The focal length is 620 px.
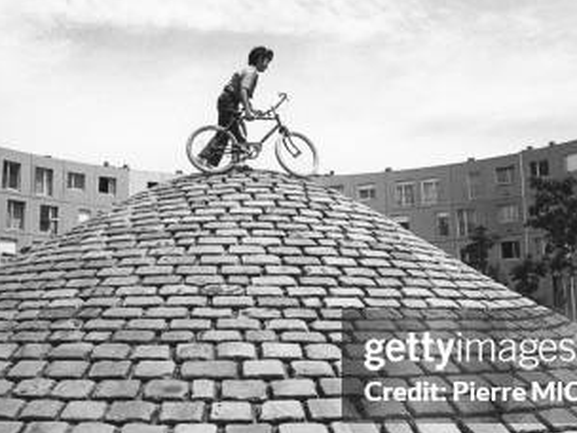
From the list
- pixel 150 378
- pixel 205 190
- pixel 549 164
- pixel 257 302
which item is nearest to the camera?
pixel 150 378

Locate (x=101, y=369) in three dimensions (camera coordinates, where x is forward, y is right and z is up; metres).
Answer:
(4.24, -1.31, -1.07)

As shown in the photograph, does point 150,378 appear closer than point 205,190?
Yes

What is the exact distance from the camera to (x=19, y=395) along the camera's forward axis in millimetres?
4068

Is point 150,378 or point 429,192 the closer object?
point 150,378

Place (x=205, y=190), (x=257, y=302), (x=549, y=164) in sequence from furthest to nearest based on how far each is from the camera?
(x=549, y=164)
(x=205, y=190)
(x=257, y=302)

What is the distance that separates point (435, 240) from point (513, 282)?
6065 millimetres

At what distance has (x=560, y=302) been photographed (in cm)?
4096

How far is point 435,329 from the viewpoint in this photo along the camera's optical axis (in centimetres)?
500

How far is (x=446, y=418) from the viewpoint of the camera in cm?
412

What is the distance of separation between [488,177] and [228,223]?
4112 cm

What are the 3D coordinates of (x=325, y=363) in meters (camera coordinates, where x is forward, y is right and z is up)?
(4.36, 0.25, -1.03)

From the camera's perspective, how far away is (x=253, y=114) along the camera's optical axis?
7781 millimetres

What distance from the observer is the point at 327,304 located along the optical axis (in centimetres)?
495

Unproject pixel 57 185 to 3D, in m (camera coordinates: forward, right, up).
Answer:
(41.35, -15.73, 2.12)

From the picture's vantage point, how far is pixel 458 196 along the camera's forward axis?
149 ft

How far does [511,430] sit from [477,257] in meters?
38.7

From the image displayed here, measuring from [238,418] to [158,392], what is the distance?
1.90 ft

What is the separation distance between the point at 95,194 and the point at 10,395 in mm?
40943

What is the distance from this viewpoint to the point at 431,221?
45754 millimetres

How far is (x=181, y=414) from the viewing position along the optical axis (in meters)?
3.83

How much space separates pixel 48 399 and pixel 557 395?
3636mm

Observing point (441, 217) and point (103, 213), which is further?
point (441, 217)
